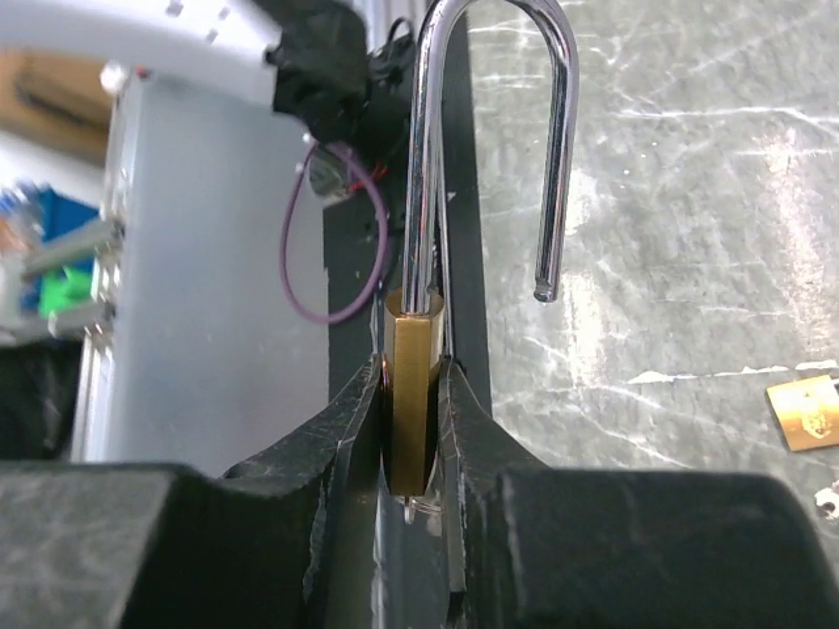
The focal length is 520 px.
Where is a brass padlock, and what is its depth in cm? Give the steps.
Position in the image: (805, 405)
Edges: (800, 380), (813, 447)
Size in the image = √((813 - 800)² + (447 - 380)²) = 68 px
Physical size ≈ 3.6 cm
Distance from the camera = focal length · physical size / size in the image = 520 · 3.6 / 68 = 27.5 cm
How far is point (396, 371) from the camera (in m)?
0.121
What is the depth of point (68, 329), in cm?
71.6
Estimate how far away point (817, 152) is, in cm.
31.0
